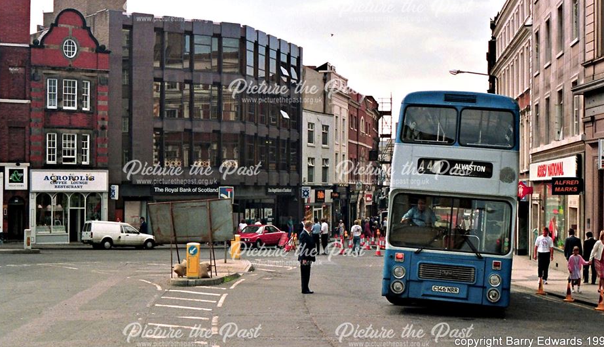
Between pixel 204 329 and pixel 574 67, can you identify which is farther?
pixel 574 67

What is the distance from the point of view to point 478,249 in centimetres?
1477

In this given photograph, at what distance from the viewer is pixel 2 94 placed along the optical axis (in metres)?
45.1

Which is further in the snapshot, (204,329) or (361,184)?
(361,184)

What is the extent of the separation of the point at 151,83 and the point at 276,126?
1198cm

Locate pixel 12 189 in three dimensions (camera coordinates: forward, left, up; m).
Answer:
(44.84, 16.74, -0.91)

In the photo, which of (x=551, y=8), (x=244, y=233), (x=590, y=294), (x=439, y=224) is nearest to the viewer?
(x=439, y=224)

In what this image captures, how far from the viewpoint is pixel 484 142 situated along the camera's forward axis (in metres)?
15.1

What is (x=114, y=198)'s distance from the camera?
46.1m

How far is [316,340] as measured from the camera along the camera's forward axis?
1200cm

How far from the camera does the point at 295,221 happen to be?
60.8 m

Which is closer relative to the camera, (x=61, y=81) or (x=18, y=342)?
(x=18, y=342)

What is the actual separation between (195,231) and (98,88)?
26679 mm

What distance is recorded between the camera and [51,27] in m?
46.8

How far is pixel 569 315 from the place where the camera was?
16339mm

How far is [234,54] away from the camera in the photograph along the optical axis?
176ft

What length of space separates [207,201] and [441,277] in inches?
416

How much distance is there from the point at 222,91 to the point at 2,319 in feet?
129

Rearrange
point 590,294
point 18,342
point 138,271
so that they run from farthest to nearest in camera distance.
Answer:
point 138,271, point 590,294, point 18,342

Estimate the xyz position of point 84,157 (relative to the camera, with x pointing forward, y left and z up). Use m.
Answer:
(47.32, 13.27, 1.00)

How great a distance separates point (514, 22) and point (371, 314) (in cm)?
3567

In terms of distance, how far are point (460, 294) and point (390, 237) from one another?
1.70 meters

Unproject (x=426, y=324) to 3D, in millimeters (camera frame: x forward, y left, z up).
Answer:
(13934, -2222, -2697)
